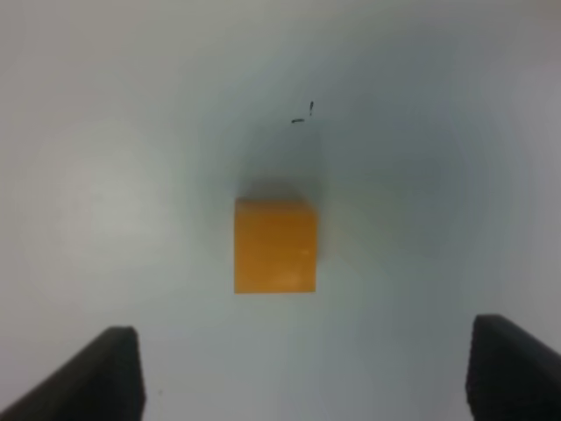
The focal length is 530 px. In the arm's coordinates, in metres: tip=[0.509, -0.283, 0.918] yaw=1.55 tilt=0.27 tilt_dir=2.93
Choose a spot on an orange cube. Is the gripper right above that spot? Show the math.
Orange cube: pixel (273, 246)
Spot straight below the gripper: (272, 244)
Offset right in the image ≈ 0.001 m
Offset up in the image ≈ -0.002 m
Image right, in the arm's axes = (cos(yaw), sin(yaw)) = (cos(1.55), sin(1.55)) = (0.021, 1.000)
Image up, in the arm's axes = (-sin(yaw), cos(yaw)) = (-1.000, 0.021)
Move = offset right * image right + offset up * image up = 0.001 * (0.021, 1.000) + (-0.002) * (-1.000, 0.021) = (0.002, 0.001) m
Goal = tip + move = (0.509, -0.283) + (0.002, 0.001) = (0.511, -0.282) m
Length of the move = sqrt(0.002^2 + 0.001^2) = 0.002 m
Lined up (within 0.02 m)? 0.002 < 0.02, so yes
